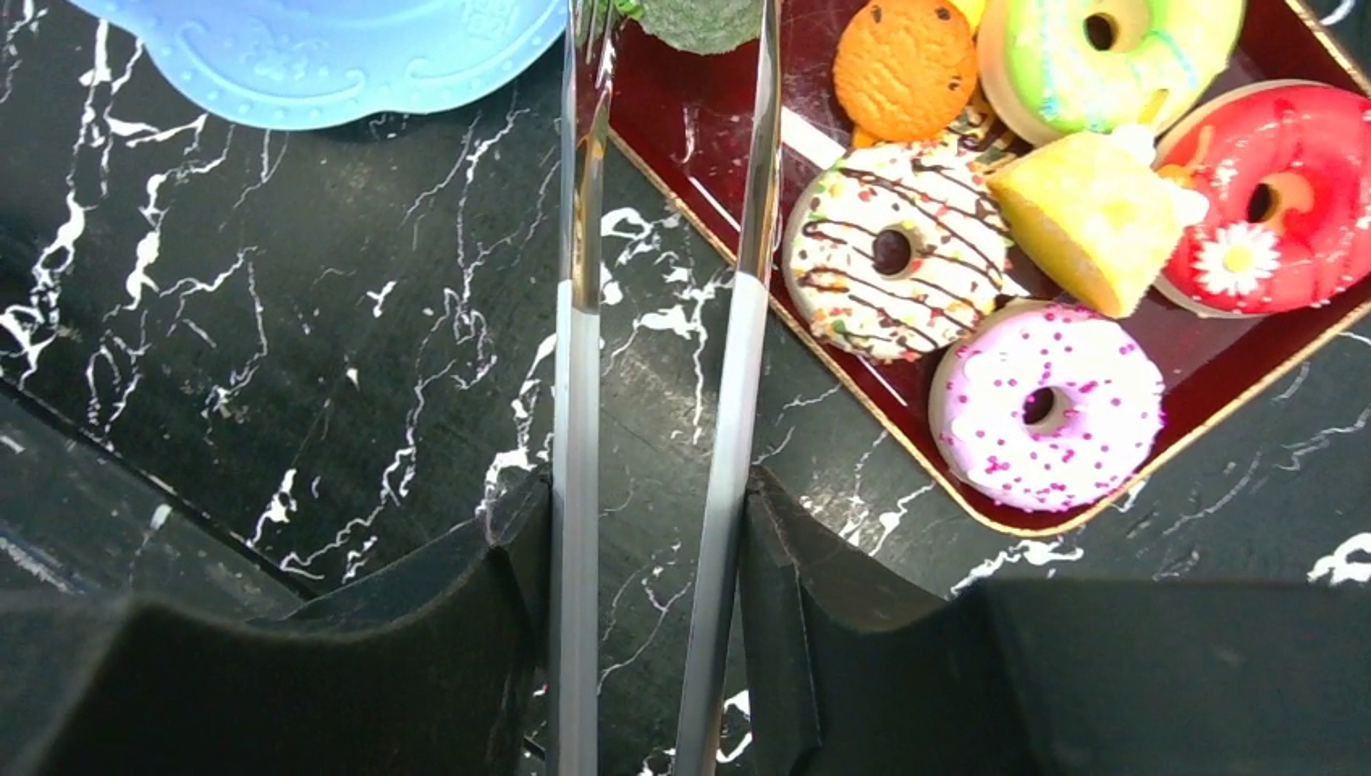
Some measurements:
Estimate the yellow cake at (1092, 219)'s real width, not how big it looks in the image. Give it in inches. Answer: 1.6
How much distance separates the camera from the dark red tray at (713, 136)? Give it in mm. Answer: 244
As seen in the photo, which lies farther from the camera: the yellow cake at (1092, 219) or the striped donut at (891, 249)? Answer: striped donut
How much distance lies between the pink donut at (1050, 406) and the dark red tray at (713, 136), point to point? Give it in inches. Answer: 5.9
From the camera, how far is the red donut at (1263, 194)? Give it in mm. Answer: 218
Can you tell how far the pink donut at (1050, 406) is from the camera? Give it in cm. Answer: 24.2
